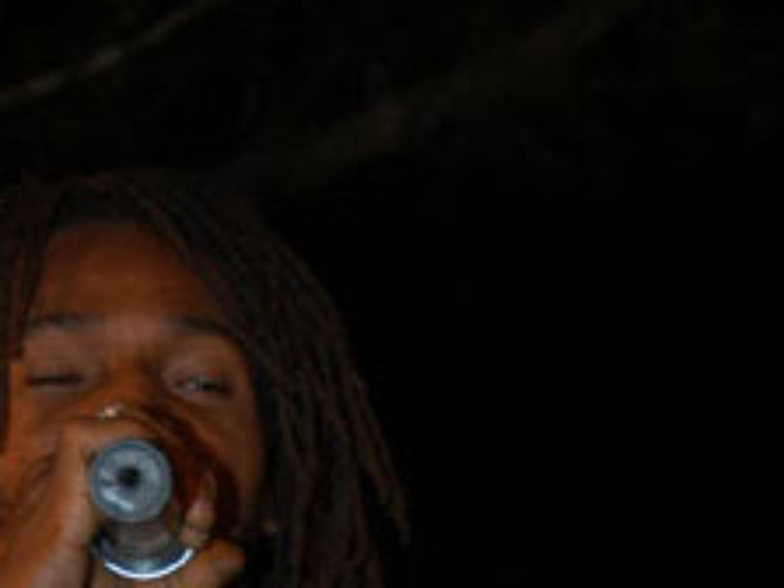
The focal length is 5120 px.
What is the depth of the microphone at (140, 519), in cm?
208.5
